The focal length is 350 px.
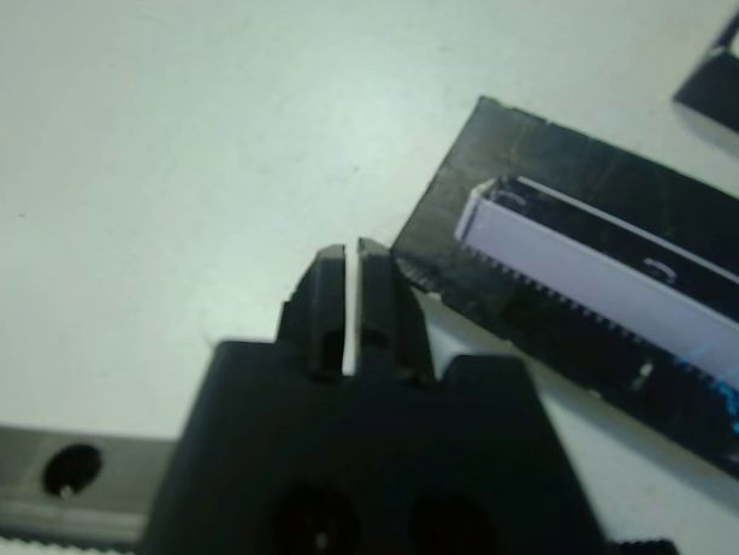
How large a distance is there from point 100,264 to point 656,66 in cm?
24.7

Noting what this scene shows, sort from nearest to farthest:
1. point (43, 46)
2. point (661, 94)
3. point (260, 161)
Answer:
point (661, 94), point (260, 161), point (43, 46)

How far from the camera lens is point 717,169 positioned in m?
0.11

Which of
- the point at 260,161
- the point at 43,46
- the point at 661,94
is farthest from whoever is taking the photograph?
the point at 43,46

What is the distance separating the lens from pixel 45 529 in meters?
0.04

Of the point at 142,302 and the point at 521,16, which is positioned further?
the point at 142,302

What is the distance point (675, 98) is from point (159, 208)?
205mm

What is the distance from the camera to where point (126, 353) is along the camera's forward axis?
0.546 ft

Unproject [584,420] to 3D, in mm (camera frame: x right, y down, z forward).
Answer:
(69, 46, 116)

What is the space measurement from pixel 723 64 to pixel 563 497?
116 mm

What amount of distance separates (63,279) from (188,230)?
0.09 meters

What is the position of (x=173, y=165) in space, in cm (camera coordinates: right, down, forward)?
(-9.4, -5.4, 16.7)

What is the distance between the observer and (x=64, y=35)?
193 mm

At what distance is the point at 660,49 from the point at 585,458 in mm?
136

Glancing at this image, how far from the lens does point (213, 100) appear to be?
0.536 feet

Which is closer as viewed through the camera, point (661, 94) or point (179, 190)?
point (661, 94)

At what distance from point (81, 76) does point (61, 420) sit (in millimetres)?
188

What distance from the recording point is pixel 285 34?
156 millimetres

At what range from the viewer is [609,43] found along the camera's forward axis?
12.4 centimetres

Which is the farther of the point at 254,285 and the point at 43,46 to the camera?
the point at 43,46

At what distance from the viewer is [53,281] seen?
7.17 inches

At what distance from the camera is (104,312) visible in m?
0.17

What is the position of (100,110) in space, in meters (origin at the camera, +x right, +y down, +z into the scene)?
(-0.144, -0.090, 0.182)
